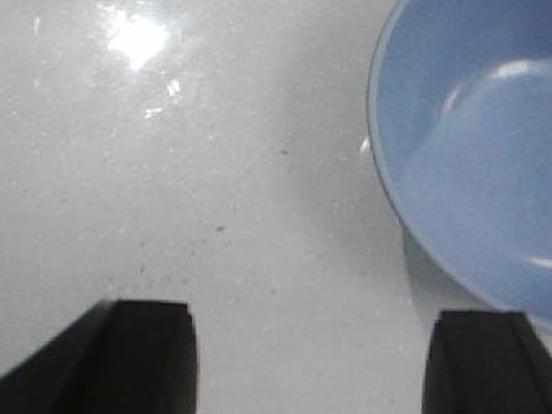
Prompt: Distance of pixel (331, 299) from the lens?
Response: roughly 0.288m

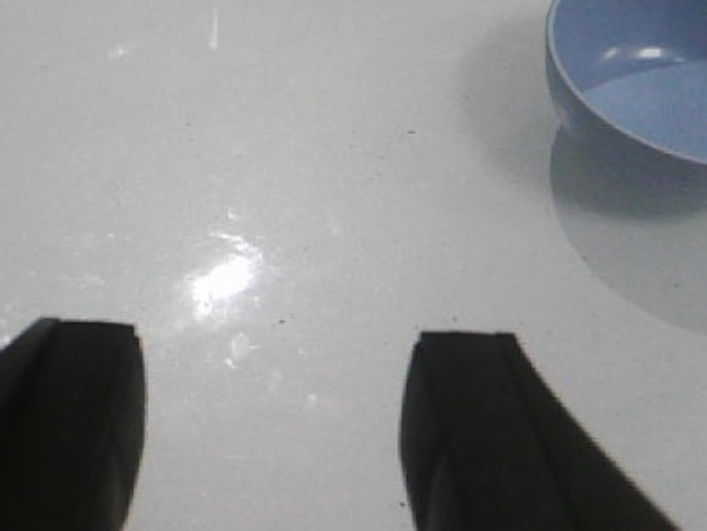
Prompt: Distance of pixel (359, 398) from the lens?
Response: roughly 0.361m

